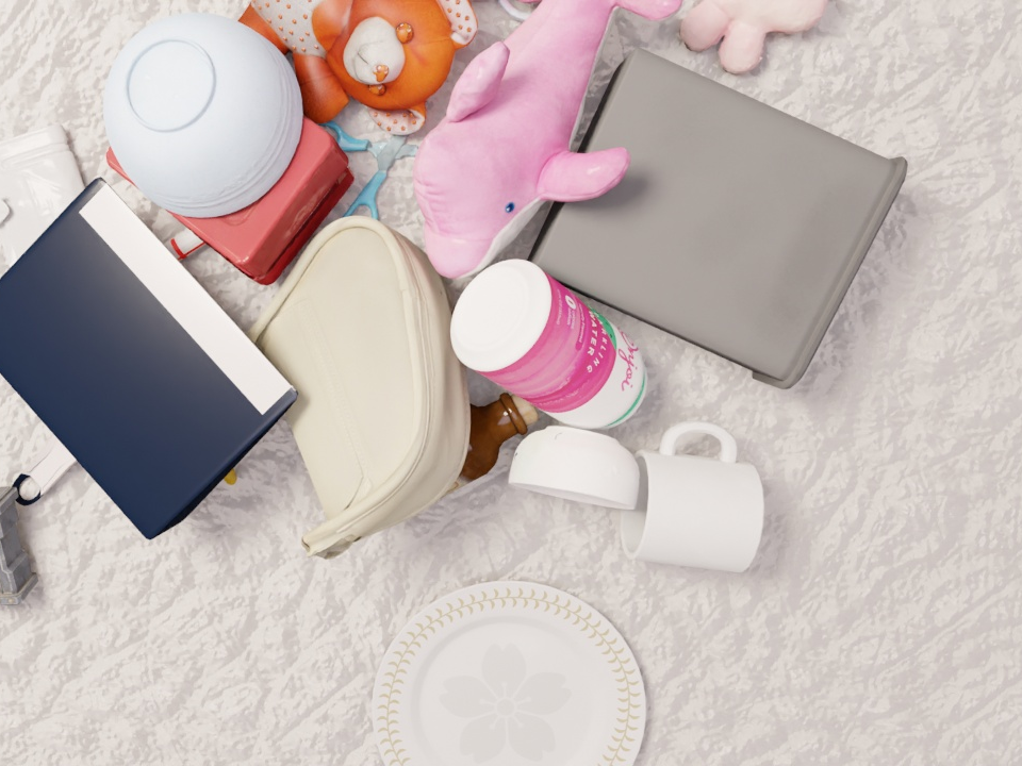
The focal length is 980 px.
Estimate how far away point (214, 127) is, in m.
0.664
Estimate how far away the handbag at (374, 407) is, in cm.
78.3
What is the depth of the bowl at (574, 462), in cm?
79.9
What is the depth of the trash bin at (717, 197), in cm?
77.1
